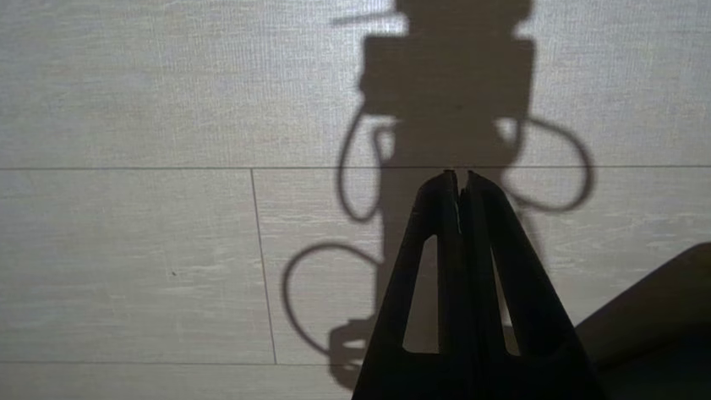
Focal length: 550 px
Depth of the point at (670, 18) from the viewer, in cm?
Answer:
~38.3cm
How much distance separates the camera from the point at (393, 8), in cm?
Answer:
~40.3cm
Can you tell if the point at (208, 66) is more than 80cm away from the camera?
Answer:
no
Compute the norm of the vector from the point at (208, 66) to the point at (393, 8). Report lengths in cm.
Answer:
~14.7cm
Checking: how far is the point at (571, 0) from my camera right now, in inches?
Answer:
~15.2in
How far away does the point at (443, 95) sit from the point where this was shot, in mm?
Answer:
~422mm
